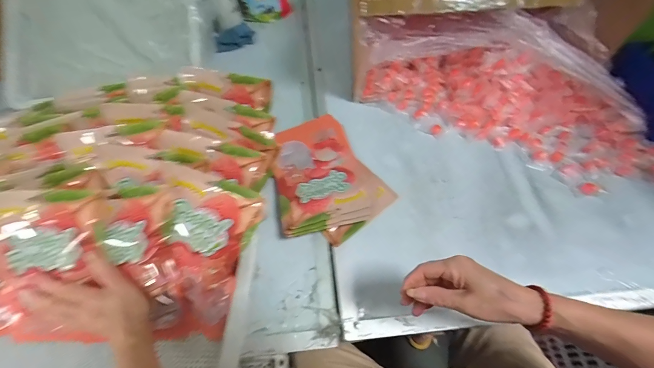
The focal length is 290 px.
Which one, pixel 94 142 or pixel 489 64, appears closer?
pixel 94 142

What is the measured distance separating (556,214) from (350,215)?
378mm

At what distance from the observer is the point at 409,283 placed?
0.329 metres

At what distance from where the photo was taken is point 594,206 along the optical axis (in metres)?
0.539

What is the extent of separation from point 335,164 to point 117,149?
35.5cm

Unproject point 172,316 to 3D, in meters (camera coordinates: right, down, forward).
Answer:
(-0.214, 0.183, 0.395)

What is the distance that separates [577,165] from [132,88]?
85.7 cm

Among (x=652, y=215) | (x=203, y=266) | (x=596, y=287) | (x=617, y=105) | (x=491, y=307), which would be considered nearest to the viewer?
(x=491, y=307)

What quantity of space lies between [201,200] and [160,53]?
0.517m

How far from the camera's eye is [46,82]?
74.7cm

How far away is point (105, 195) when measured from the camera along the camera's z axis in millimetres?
378

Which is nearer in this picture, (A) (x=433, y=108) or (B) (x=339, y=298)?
(B) (x=339, y=298)

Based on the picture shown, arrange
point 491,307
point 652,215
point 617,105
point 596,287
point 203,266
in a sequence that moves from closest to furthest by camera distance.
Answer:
1. point 491,307
2. point 203,266
3. point 596,287
4. point 652,215
5. point 617,105

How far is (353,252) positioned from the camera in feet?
1.619

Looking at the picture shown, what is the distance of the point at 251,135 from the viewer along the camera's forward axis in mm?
435

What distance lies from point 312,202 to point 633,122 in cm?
69.9

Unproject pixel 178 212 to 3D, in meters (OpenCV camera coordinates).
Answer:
(-0.201, 0.038, 0.388)

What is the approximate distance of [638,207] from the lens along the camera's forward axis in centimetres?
52.8

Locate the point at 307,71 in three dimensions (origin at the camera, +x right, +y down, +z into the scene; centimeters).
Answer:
(-5.3, -30.5, 77.5)

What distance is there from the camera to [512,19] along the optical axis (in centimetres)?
60.5

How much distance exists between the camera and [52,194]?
1.184 ft

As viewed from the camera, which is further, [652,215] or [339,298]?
[652,215]

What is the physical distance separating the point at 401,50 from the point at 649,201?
0.547 metres
